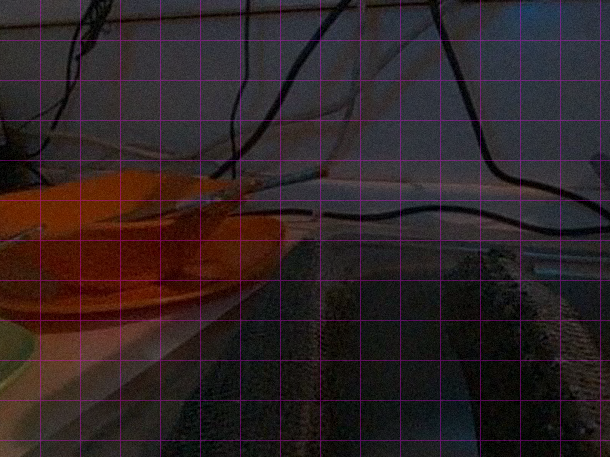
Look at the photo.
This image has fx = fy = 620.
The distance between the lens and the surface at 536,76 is 19.3in.
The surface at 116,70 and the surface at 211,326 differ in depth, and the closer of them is the surface at 211,326.
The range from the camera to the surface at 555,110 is 19.4in.
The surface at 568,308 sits 3.0in from the camera.
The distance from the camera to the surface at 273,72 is 23.0in.
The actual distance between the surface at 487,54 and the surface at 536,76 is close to 1.8in.
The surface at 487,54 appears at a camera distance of 19.8in.
